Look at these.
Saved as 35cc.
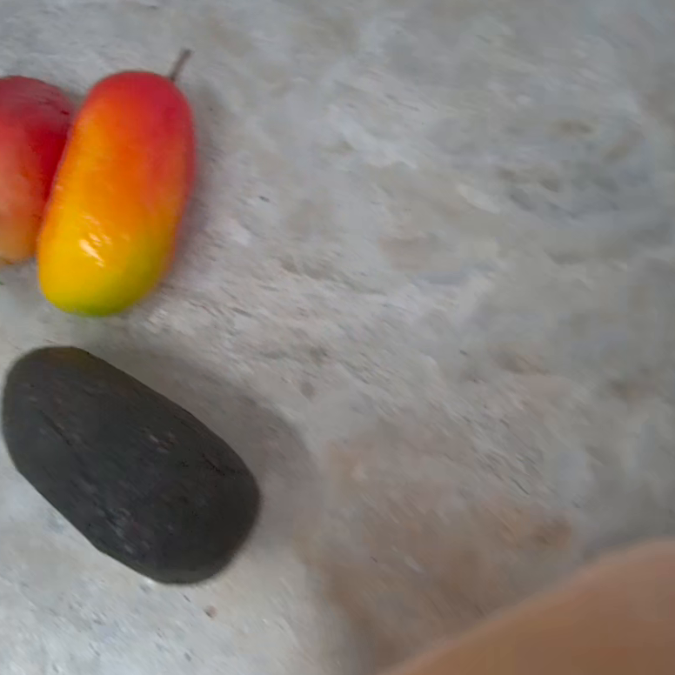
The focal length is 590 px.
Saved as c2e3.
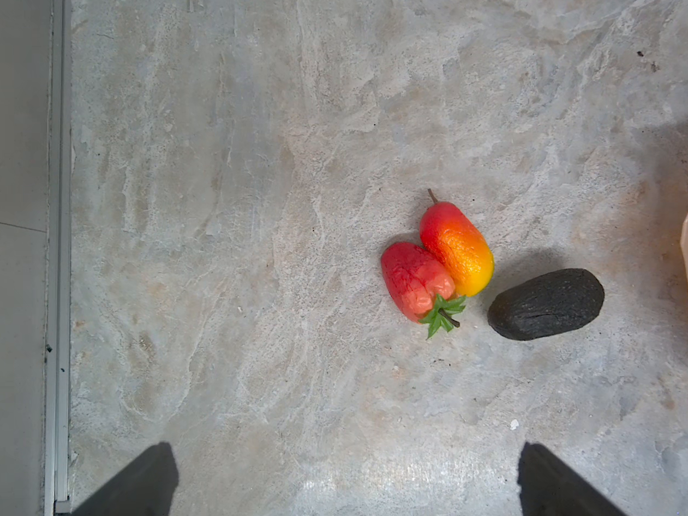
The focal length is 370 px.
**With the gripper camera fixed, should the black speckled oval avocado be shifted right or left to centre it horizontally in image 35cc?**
right

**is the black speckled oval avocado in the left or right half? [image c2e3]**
right

